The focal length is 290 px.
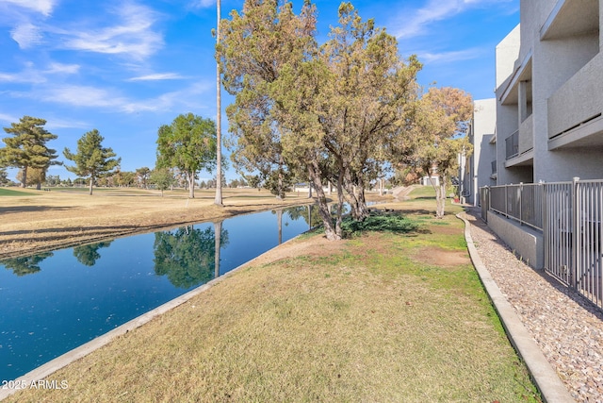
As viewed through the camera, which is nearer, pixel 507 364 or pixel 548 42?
pixel 507 364

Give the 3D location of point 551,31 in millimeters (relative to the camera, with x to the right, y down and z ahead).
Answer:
(8502, -5764, 9867)

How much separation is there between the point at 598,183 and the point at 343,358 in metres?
5.22

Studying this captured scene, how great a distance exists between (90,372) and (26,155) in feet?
227

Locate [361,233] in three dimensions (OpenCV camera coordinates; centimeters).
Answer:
(290, 155, 1405)

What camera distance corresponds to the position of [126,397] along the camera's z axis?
126 inches

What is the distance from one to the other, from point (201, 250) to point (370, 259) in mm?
8347

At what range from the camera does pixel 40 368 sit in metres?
4.03

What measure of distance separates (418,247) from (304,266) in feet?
15.0

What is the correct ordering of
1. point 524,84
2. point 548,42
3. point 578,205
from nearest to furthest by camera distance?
point 578,205 < point 548,42 < point 524,84

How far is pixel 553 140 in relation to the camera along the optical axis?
9.80 m

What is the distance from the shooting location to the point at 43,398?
3.33 metres

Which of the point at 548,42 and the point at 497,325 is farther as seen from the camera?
the point at 548,42

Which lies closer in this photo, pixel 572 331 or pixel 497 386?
pixel 497 386

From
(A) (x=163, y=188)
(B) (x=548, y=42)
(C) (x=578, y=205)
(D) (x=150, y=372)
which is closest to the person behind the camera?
(D) (x=150, y=372)

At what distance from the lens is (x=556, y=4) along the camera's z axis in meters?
9.19

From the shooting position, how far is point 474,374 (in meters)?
3.32

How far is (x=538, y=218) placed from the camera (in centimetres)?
800

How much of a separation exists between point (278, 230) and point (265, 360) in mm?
15519

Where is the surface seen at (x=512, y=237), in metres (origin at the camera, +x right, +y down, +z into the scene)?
(7.06, 1.20, 9.73)

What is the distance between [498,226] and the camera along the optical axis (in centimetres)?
1202

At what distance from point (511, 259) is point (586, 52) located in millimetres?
7856

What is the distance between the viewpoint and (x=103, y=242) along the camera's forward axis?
15422 mm
